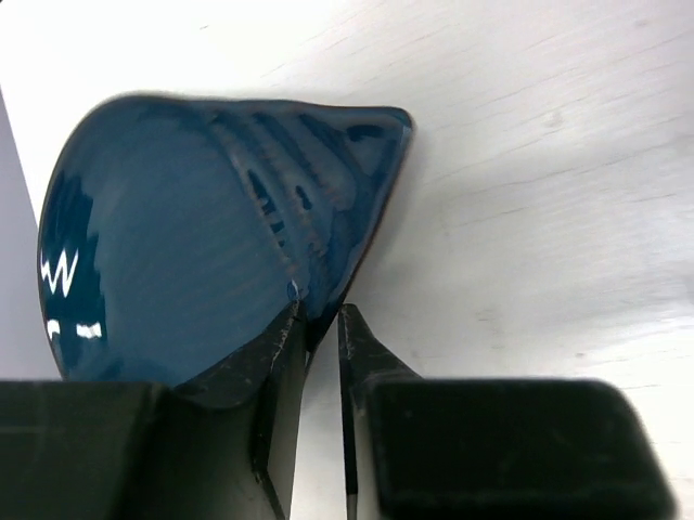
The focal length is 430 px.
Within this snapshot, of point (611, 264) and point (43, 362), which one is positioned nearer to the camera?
point (611, 264)

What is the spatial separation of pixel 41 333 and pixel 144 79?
0.644 ft

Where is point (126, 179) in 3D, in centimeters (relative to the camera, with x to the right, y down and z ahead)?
(-9.7, -3.9, 19.3)

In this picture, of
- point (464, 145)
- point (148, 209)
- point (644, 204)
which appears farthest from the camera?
point (148, 209)

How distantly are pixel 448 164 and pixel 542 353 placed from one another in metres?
0.071

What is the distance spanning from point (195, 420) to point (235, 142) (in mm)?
139

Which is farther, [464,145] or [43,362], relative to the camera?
[43,362]

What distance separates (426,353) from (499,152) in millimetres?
76

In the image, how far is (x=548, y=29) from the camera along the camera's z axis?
0.127m

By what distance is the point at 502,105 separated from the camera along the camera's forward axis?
13.6 centimetres

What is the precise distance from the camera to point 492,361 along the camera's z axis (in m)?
0.149

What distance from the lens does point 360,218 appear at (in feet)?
0.498

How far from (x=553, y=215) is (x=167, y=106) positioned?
0.161 m

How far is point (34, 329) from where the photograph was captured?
29.0 centimetres

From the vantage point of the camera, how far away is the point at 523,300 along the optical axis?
0.466 ft

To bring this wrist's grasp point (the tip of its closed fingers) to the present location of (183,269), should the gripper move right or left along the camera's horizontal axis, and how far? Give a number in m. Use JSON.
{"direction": "left", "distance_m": 0.063}

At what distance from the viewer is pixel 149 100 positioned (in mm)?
195

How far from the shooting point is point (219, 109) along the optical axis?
0.571ft

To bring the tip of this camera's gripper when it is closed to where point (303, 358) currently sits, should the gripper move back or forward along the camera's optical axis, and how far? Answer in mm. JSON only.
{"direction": "back", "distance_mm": 18}

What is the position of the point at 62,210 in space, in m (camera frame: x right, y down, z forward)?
(-0.139, -0.027, 0.212)

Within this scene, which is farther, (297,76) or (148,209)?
(148,209)

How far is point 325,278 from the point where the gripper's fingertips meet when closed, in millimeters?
13

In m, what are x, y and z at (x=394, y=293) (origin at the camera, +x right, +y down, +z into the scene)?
(0.021, 0.011, 0.163)

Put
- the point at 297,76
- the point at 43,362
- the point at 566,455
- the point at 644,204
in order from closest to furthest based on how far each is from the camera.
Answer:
the point at 566,455 < the point at 644,204 < the point at 297,76 < the point at 43,362

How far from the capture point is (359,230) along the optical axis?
152mm

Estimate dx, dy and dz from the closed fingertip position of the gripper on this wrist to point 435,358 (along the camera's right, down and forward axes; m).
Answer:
(0.041, 0.018, 0.010)

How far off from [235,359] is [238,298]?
0.278 feet
